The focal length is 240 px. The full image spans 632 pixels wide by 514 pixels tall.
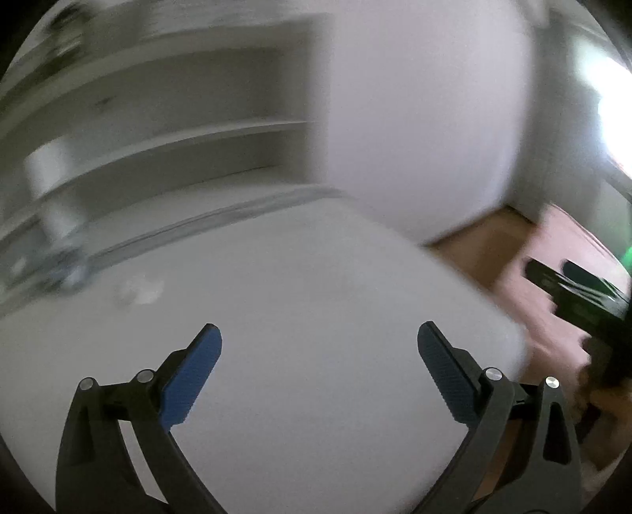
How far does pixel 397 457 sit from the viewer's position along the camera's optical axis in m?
0.116

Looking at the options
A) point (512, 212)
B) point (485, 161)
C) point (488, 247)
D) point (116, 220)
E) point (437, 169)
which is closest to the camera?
point (116, 220)

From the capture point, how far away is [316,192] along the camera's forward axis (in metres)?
0.418

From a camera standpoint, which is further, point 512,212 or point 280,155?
point 512,212

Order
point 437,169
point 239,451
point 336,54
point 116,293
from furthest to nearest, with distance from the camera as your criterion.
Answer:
1. point 437,169
2. point 336,54
3. point 116,293
4. point 239,451

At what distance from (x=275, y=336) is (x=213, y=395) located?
0.232 ft

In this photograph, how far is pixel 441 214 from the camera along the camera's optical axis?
1206 mm

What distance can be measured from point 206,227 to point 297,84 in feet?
1.035

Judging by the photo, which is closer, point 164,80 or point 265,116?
point 164,80

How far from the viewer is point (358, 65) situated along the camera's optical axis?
504mm

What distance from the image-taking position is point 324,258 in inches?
10.84

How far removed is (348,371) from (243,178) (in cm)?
42.8

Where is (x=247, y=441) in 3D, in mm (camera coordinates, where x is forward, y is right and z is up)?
(123, -44, -118)

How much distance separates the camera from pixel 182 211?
356 millimetres

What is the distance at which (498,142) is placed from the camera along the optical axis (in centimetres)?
119.1

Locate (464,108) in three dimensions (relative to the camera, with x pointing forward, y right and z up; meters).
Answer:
(0.827, 0.711, 0.723)

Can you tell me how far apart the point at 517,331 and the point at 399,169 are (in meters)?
0.771

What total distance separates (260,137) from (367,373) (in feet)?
1.634

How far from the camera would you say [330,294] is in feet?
0.762

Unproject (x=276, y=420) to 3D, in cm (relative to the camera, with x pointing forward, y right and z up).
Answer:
(13.8, -2.6, -10.7)

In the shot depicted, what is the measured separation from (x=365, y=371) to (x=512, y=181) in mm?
2743

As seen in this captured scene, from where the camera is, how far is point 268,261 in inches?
10.51

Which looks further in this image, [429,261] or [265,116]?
[265,116]
